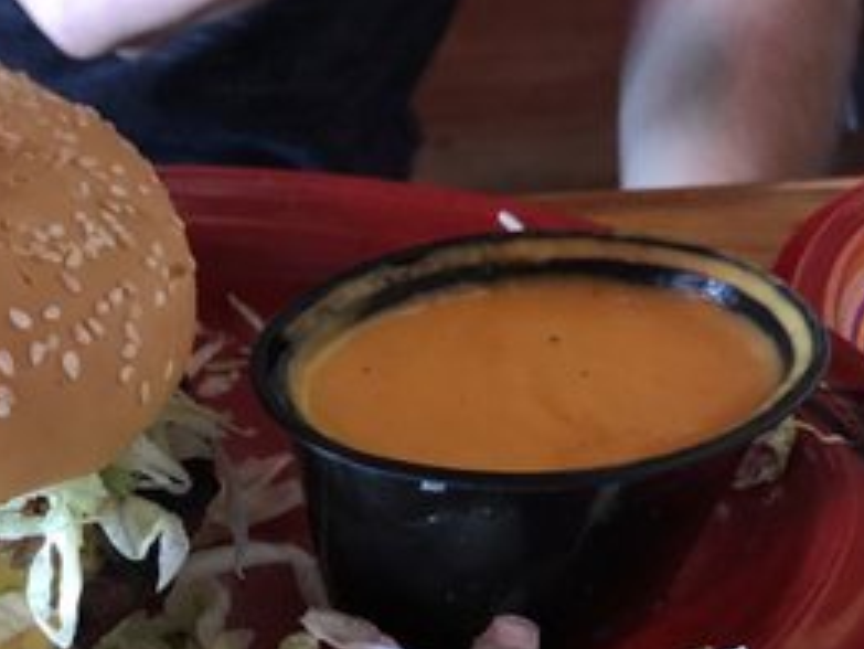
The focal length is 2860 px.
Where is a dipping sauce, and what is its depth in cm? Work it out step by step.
Pixel: (537, 375)
Opposite edges: (292, 389), (782, 362)
Size in the image = sqrt((782 - 292)^2 + (389 - 362)^2) = 491 px
Physical size ≈ 7.4 cm
Distance = focal length * physical size / size in the image = 2860 * 7.4 / 491 = 43.1 cm
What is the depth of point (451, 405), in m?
0.425
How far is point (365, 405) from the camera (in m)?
0.425
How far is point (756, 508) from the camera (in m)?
0.451
